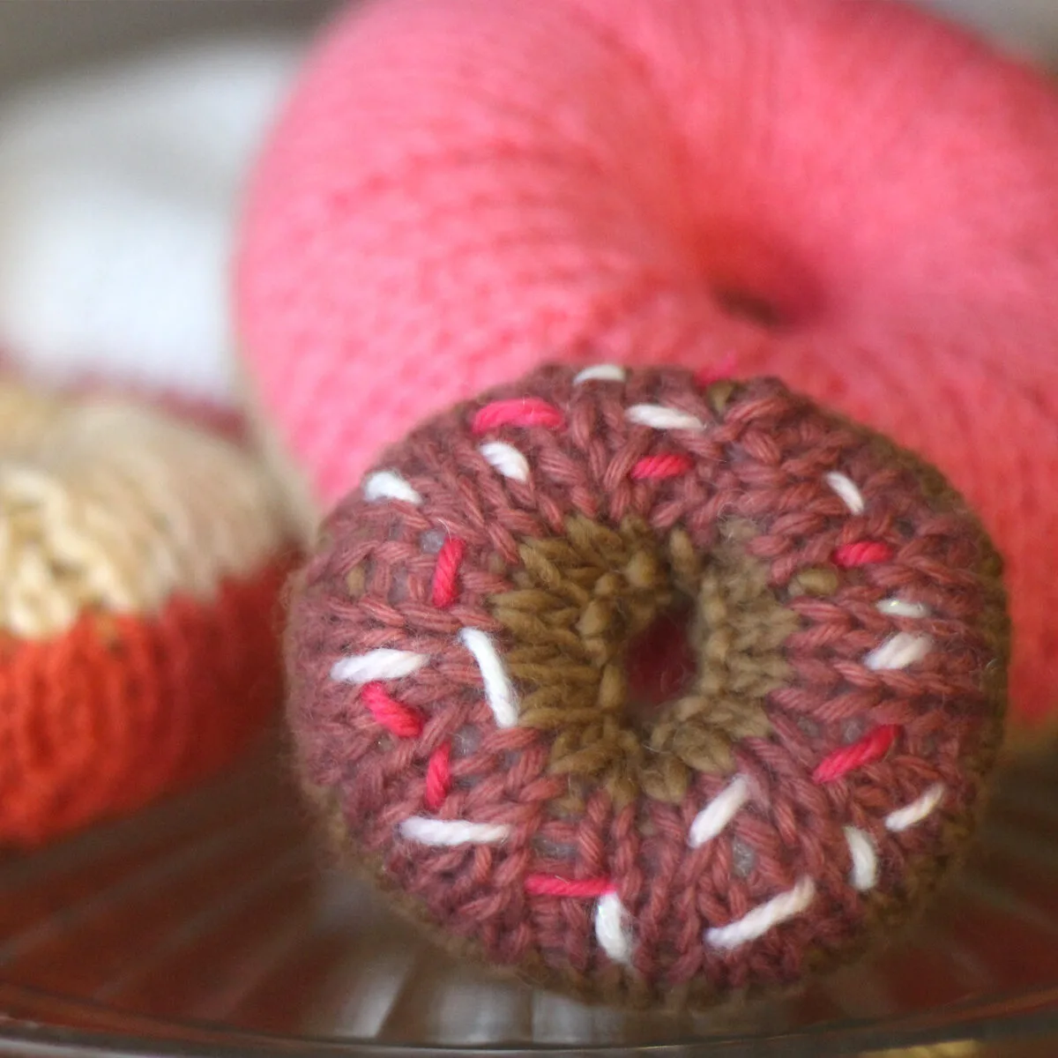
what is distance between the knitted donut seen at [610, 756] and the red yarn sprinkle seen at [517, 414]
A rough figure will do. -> 31mm
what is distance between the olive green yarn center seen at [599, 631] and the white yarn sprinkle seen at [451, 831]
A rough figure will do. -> 21mm
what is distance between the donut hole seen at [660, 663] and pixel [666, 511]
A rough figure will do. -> 25mm
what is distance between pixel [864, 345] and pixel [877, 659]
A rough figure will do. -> 51mm
